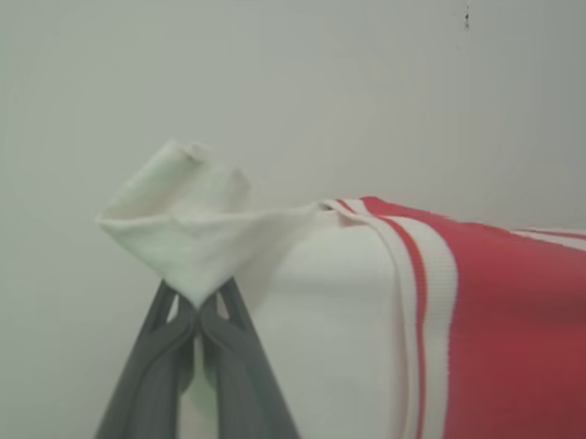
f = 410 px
camera to the spot at pixel (430, 2) distance pls
A: 0.377 m B: 0.828 m
=> A
what is distance between the spot at pixel (245, 47) and the spot at pixel (308, 59)
A: 0.024 m B: 0.036 m C: 0.016 m D: 0.054 m
=> D
Which is the far one, the spot at pixel (266, 104) or the spot at pixel (453, 92)?
A: the spot at pixel (453, 92) B: the spot at pixel (266, 104)
=> A
Need depth of the spot at pixel (261, 22) from the camera.
A: 0.191 m B: 0.112 m C: 0.066 m D: 0.324 m
=> D
How far would I have to move to get from the spot at pixel (453, 92) to the spot at pixel (314, 142) in a straight line?
A: 0.280 m B: 0.542 m C: 0.144 m D: 1.052 m
=> C
Estimate how far from the lens the spot at pixel (314, 142) is.
A: 0.364 m B: 0.231 m
=> A
What's the range from the camera to the spot at pixel (245, 47)?
A: 0.509 m B: 1.276 m C: 0.806 m D: 0.321 m
=> D
Depth estimate for the spot at pixel (308, 59), please.
A: 1.807 m B: 0.599 m C: 0.345 m D: 1.040 m
=> C
